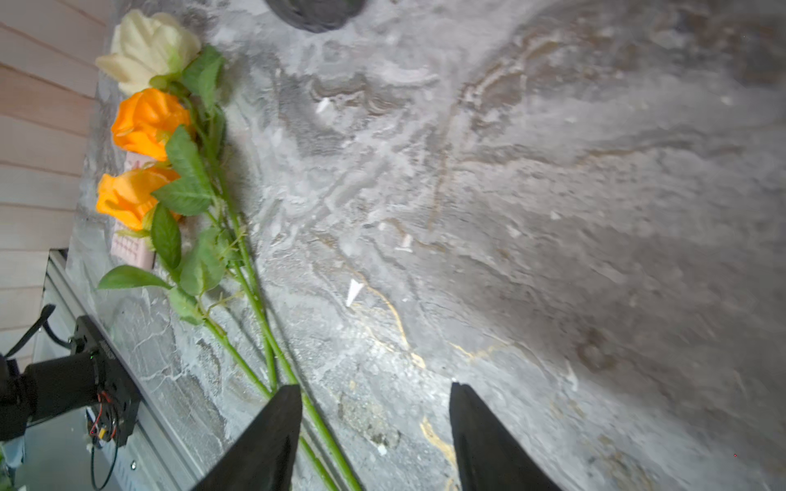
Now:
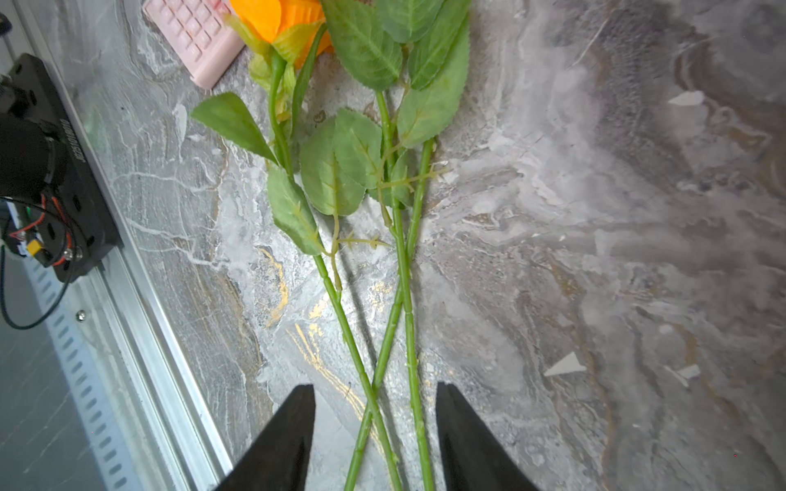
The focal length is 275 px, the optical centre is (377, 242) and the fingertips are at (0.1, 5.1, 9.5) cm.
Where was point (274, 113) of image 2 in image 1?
[164, 260]
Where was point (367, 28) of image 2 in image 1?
[183, 188]
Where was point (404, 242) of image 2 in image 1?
[246, 281]
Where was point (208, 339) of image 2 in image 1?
[195, 428]
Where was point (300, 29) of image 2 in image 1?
[149, 213]
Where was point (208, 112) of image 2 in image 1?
[107, 282]
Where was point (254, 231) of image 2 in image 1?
[192, 335]
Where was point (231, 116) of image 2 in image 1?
[121, 277]
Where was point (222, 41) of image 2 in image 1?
[141, 243]
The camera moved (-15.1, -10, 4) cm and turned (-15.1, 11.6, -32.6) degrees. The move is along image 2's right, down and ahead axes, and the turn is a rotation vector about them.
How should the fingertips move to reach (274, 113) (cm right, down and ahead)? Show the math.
Same point in image 1: (164, 260)
Lens distortion: small
Without the rotation = (164, 260) rotated by (15.1, -11.6, 32.6) degrees = (90, 11)
Disparity in x = 90 - 274 = -184 px
Pixels from centre = 90 - 377 = -287 px
Depth = (focal length * move right - pixels from centre * move ahead) / disparity = (275 * (-15.1) - (-287) * 4) / (-184) = (-4152.5 - (-1148)) / (-184) = -3004.5 / (-184) = 16.3 cm
Right of the camera: about -6.1 cm
Down from the camera: about -7.1 cm
Offset = (right, down, depth) - fingertips = (-6.1, -7.1, 16.3) - (0.1, 5.1, 9.5) = (-6.2, -12.2, 6.8) cm
Between the fingers? no
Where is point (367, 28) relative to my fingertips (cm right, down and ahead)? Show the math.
Same point in image 1: (183, 188)
Lens distortion: small
Without the rotation = (183, 188) rotated by (15.1, -11.6, 32.6) degrees = (154, -67)
Disparity in x = 154 - 367 = -213 px
Pixels from centre = 154 - 377 = -223 px
Depth = (focal length * move right - pixels from centre * move ahead) / disparity = (275 * (-15.1) - (-223) * 4) / (-213) = (-4152.5 - (-892)) / (-213) = -3260.5 / (-213) = 15.3 cm
Right of the camera: about -0.5 cm
Down from the camera: about -11.1 cm
Offset = (right, down, depth) - fingertips = (-0.5, -11.1, 15.3) - (0.1, 5.1, 9.5) = (-0.6, -16.2, 5.8) cm
Between the fingers? no
